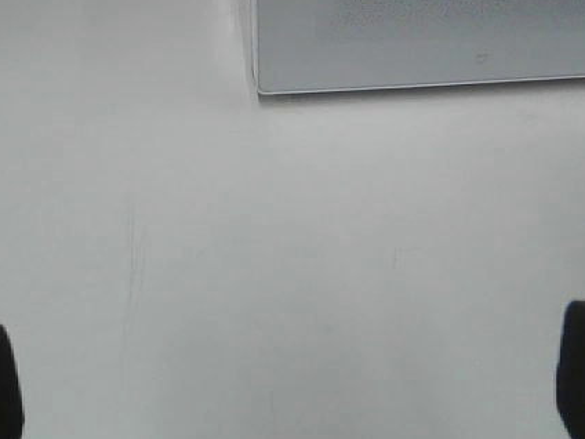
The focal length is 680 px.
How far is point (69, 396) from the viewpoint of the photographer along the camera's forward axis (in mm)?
390

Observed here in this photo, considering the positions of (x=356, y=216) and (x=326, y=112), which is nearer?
(x=356, y=216)

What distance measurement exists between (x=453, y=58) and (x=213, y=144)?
198 mm

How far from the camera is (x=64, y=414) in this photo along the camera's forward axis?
0.383 meters

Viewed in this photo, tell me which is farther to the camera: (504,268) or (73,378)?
(504,268)

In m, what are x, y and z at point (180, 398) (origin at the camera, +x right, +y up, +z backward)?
(-0.064, -0.101, -0.390)

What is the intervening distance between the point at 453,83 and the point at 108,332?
12.94 inches

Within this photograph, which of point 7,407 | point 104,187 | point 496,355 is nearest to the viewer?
point 7,407

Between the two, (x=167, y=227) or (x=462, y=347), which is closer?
(x=462, y=347)

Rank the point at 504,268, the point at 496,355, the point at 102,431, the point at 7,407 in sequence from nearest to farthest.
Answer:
1. the point at 7,407
2. the point at 102,431
3. the point at 496,355
4. the point at 504,268

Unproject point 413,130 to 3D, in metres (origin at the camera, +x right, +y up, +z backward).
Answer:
(0.095, 0.070, -0.532)

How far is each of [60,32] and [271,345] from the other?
0.363 m

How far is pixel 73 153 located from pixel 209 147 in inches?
3.94

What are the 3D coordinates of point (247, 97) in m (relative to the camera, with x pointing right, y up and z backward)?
(-0.037, 0.100, -0.552)

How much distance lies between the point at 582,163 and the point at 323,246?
8.35 inches

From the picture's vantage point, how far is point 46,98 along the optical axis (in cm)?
54.6

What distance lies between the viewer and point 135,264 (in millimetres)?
447

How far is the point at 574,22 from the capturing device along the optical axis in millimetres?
513

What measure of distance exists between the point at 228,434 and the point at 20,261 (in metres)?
0.181

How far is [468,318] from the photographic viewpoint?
1.401 ft

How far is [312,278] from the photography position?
443 mm

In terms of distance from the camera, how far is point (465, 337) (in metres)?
0.419

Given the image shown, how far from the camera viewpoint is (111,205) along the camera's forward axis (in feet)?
1.568
